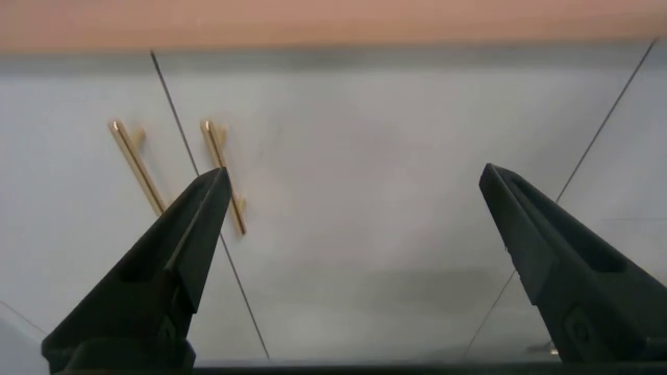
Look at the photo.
1. The spot at pixel (281, 298) or the spot at pixel (441, 150): which one is farther away from the camera?
The spot at pixel (281, 298).
2. Looking at this photo, what's the depth of the spot at pixel (193, 123)? No need to be exact. Say it as you would aloud.
Thirty centimetres.
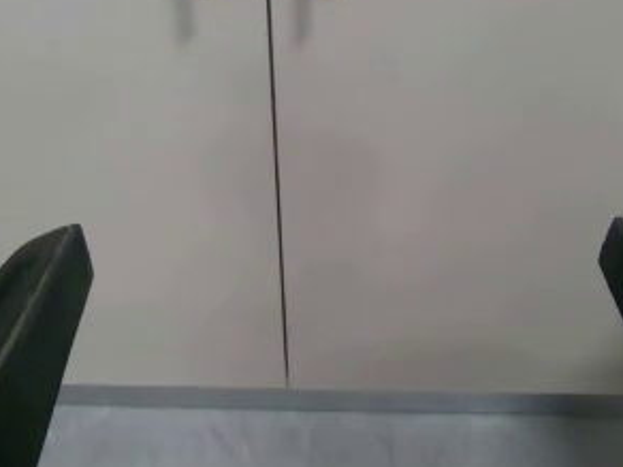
3. The spot at pixel (562, 124) or the spot at pixel (502, 248): which one is farther away from the camera?
The spot at pixel (502, 248).
4. Looking at this photo, what's the depth of the spot at pixel (421, 404)? No need to be exact. Say it as you would aloud.
Ninety-one centimetres.
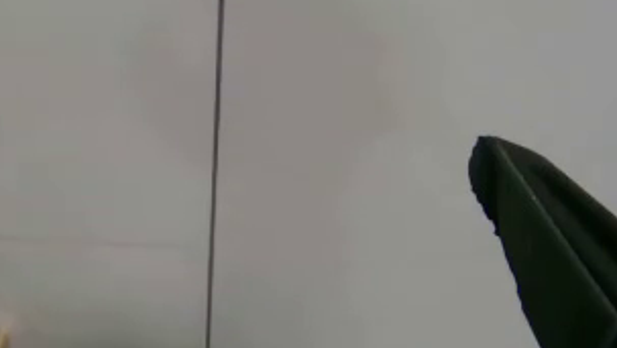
5. Looking at this photo, what's the depth of the spot at pixel (615, 74)? No need to be exact. Say it as you would aloud.
Thirty-five centimetres.
